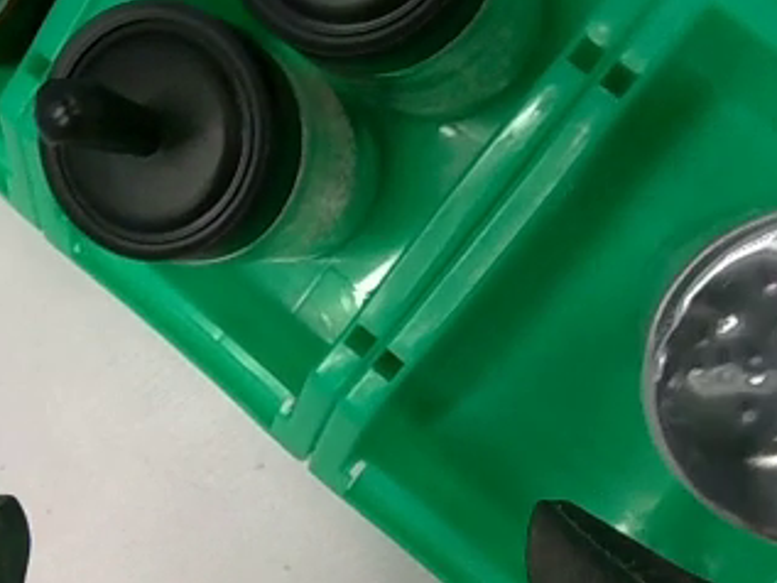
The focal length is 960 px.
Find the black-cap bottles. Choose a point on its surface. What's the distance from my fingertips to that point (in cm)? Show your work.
Where the fingertips would meet: pixel (276, 516), depth ≈ 14.9 cm
Black-cap bottles: pixel (150, 128), depth ≈ 21.6 cm
Ahead = object depth - fingertip depth = 21.6 - 14.9 = 6.7 cm
Right of the fingertips ≈ -3.1 cm
Down from the fingertips ≈ -8.0 cm
Distance = sqrt(ahead^2 + right^2 + down^2) = sqrt(6.7^2 + (-3.1)^2 + (-8.0)^2) = 10.9 cm
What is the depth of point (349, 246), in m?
0.327
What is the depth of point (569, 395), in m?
0.312
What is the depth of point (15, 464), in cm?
38.6
